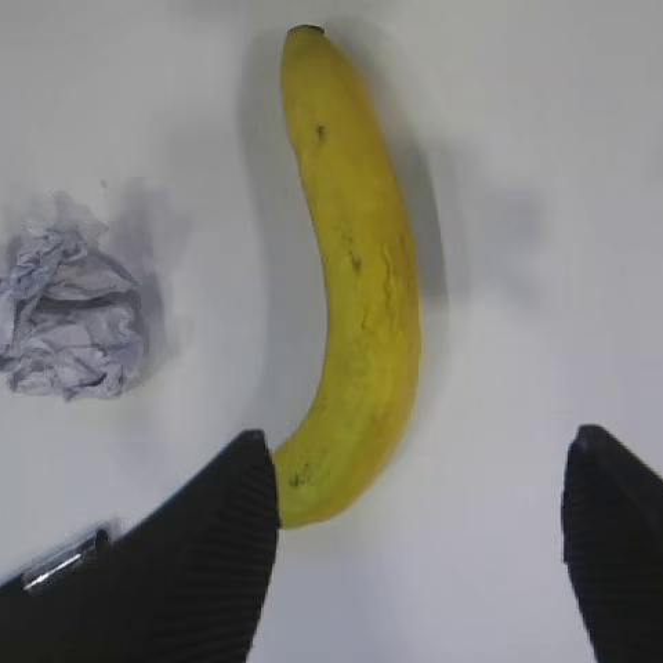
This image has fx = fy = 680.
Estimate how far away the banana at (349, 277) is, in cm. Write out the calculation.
Physical span ≈ 16.4 cm
Edge pixels: (345, 508), (354, 66)
Span in the image = √((354 - 345)² + (508 - 66)²) = 442 px
Distance = focal length × physical span / span in the image = 680 × 16.4 / 442 = 25.2 cm
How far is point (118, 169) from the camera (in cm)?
28.1
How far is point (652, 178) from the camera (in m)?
0.27
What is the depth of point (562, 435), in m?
0.27
